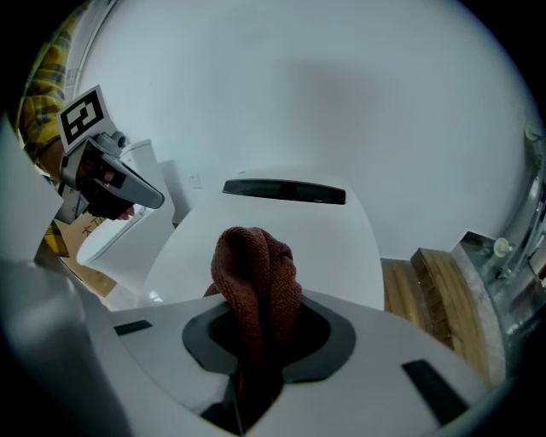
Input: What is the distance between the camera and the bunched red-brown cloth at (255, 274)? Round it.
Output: 0.08 m
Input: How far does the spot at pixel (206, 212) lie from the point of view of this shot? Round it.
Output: 0.27 m
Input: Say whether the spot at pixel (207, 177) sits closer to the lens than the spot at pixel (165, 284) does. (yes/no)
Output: no
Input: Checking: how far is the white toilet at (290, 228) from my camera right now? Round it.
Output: 0.22 m
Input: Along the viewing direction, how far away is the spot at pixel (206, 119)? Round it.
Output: 0.42 m
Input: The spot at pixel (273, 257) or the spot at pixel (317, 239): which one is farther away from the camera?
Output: the spot at pixel (317, 239)
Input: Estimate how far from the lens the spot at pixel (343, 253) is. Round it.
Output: 0.18 m
